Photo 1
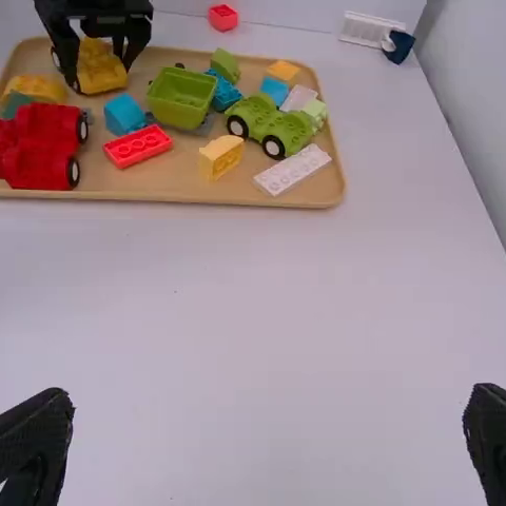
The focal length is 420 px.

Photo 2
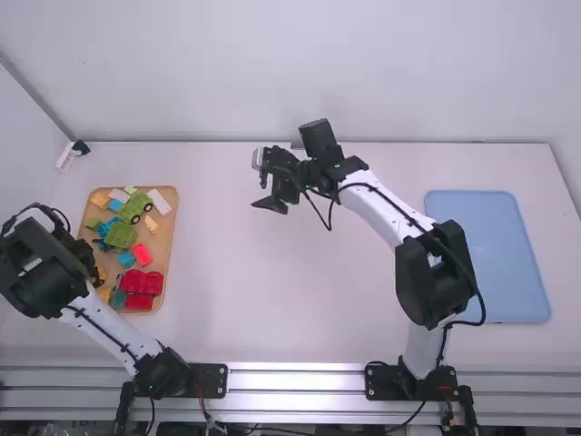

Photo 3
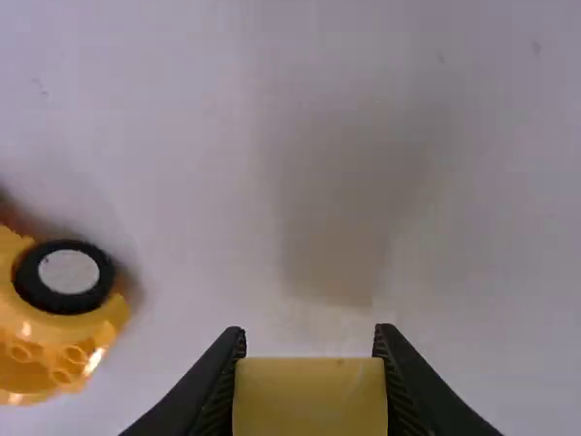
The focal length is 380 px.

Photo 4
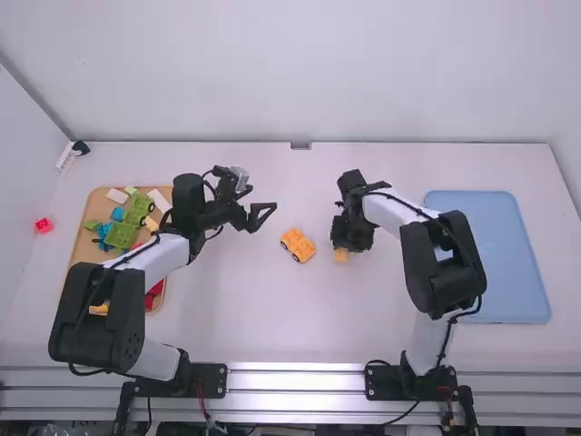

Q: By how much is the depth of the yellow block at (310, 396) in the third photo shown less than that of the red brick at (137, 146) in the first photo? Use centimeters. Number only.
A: 35.9
